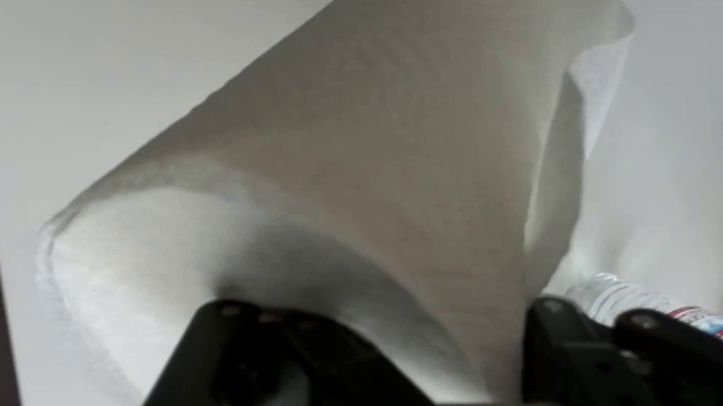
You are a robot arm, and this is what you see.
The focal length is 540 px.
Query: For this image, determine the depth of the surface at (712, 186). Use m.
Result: Roughly 0.455 m.
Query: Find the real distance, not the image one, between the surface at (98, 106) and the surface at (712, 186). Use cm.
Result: Roughly 47.2 cm.
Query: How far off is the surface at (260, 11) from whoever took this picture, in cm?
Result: Roughly 35.6 cm.
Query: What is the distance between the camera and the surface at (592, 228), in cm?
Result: Roughly 43.7 cm.
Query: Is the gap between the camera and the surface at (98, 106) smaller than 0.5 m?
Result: Yes.
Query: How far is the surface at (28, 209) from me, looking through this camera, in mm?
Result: Roughly 349 mm.
